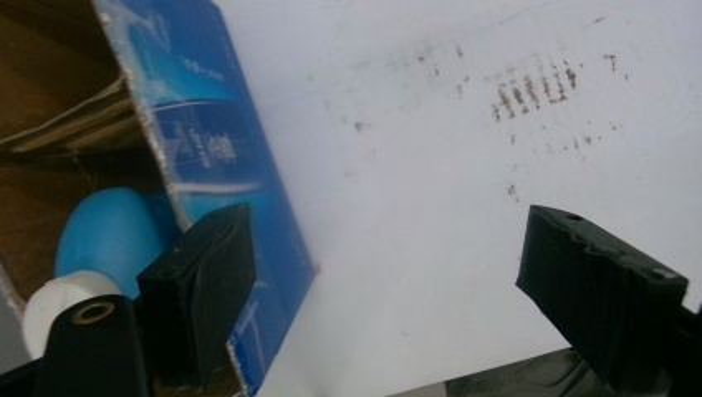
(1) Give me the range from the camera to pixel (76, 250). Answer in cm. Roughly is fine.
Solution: Estimated at 16 cm.
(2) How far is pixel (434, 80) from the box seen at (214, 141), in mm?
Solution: Approximately 189 mm.
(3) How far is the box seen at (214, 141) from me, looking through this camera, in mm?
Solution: Somewhere near 205 mm.
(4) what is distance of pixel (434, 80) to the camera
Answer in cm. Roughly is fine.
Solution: Depth: 30 cm.
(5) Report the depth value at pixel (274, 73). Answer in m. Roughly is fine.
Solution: 0.31 m.
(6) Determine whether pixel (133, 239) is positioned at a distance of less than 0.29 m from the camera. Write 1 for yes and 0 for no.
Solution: 1
